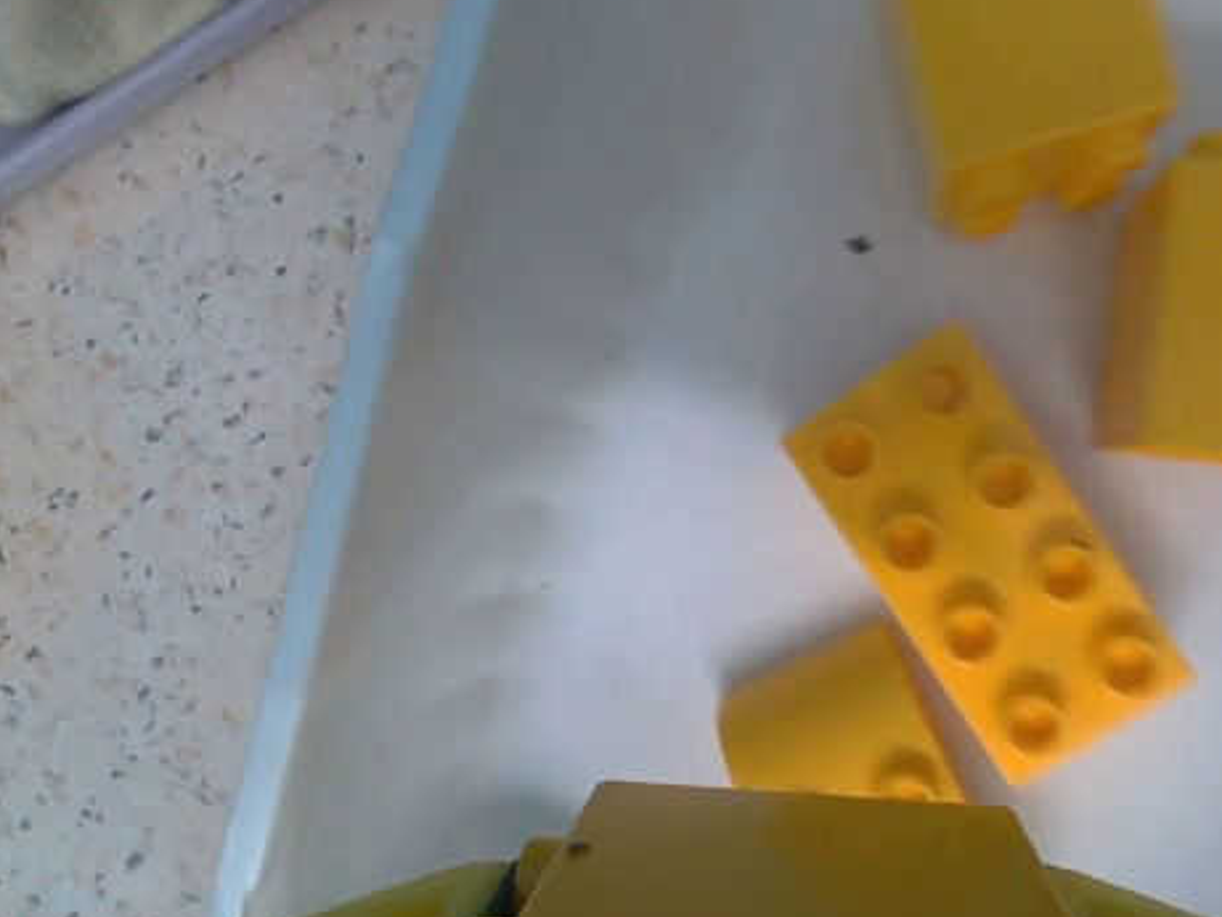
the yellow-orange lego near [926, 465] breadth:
3.1 cm
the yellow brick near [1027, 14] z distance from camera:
13.4 cm
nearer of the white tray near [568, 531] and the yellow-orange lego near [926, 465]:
the yellow-orange lego
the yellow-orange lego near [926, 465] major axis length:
6.1 cm
